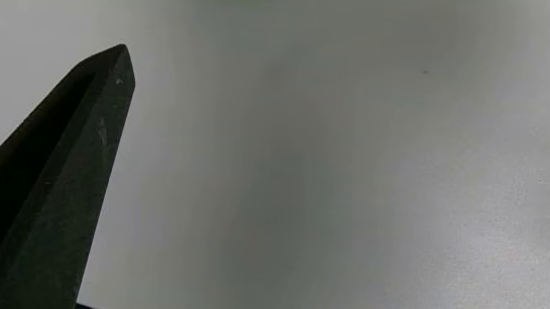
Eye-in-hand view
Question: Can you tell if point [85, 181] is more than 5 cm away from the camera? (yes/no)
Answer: yes

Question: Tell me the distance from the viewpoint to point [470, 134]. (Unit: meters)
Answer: The depth is 0.235 m.

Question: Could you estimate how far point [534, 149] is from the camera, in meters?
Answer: 0.230 m from the camera.

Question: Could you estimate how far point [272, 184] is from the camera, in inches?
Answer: Roughly 10.0 in.

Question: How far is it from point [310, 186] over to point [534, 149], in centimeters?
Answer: approx 8.3 cm

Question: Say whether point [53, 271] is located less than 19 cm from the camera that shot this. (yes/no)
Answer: yes

